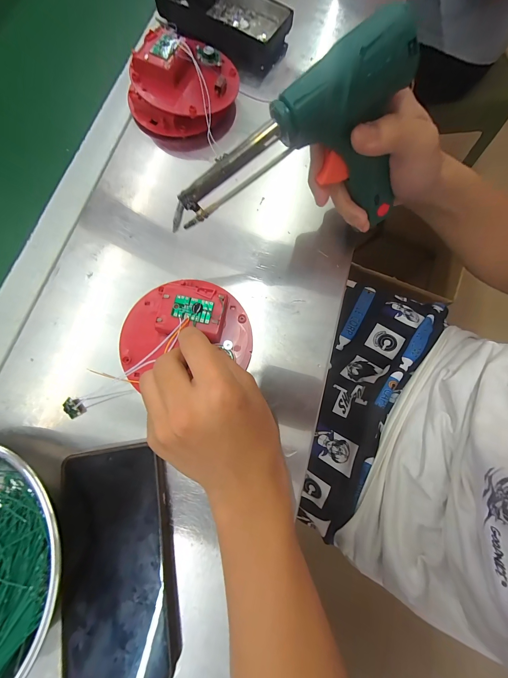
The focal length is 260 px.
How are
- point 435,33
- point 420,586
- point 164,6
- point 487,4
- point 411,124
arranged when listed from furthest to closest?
point 435,33 > point 487,4 > point 164,6 > point 420,586 > point 411,124

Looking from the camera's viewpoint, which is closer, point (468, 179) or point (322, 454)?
point (468, 179)

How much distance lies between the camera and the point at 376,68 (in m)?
0.154

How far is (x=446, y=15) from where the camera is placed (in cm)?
57.3

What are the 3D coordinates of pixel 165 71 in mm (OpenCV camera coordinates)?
(-97, -293, 282)

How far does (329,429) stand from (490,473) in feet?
0.566

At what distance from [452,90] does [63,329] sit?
1.042 m

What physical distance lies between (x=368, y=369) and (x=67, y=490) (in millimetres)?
374

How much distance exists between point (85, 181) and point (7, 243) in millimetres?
1242

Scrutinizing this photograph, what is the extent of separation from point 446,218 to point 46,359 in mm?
437

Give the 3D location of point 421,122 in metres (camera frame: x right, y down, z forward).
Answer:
(0.123, -0.158, 0.189)

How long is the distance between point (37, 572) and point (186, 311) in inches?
8.80

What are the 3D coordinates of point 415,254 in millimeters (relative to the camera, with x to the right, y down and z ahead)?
(572, -300, 911)

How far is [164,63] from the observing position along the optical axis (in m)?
0.283

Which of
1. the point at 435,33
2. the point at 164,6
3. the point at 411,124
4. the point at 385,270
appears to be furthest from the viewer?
the point at 385,270

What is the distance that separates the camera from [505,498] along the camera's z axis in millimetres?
185

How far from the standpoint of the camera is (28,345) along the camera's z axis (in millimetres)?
248

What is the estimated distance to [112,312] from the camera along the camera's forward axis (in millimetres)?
258

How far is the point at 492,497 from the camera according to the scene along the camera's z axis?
0.647ft

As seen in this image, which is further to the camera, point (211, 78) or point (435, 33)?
point (435, 33)

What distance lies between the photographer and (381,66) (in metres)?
0.154

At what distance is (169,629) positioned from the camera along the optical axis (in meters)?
0.189

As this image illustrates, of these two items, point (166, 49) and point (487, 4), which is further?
point (487, 4)
